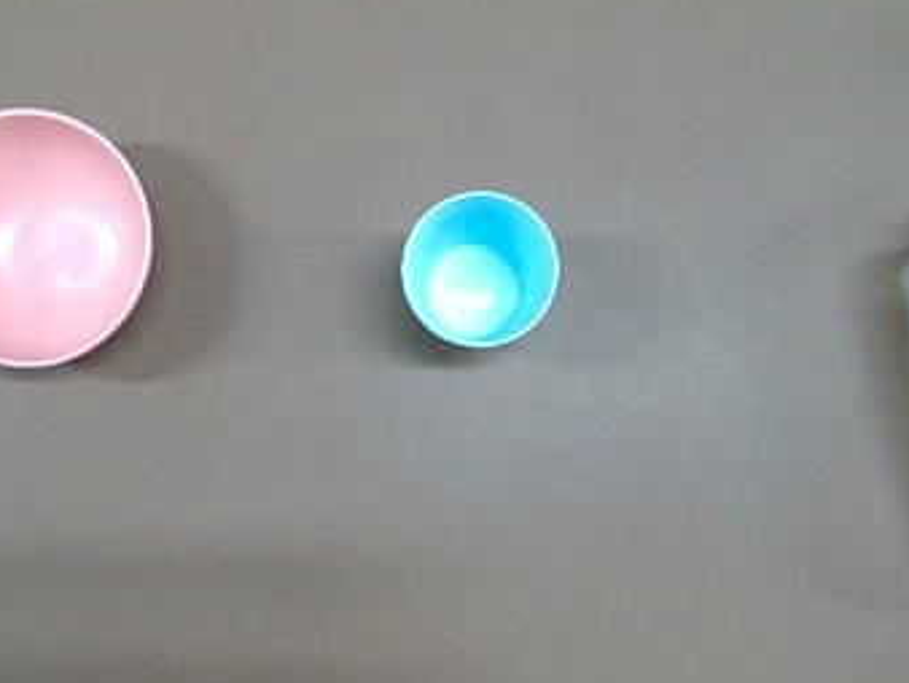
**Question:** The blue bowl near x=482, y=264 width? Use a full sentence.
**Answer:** The real-world width of the blue bowl near x=482, y=264 is close to 0.081 m.

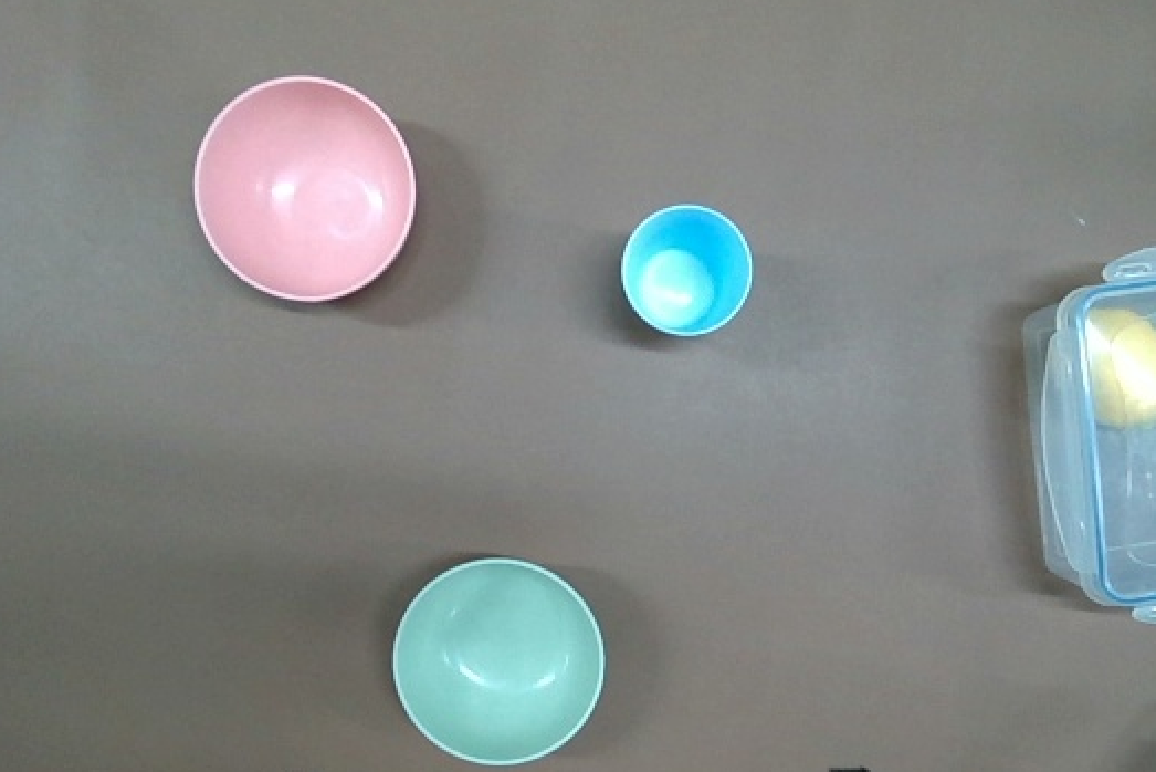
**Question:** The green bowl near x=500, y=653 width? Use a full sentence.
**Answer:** The real-world width of the green bowl near x=500, y=653 is close to 0.139 m.

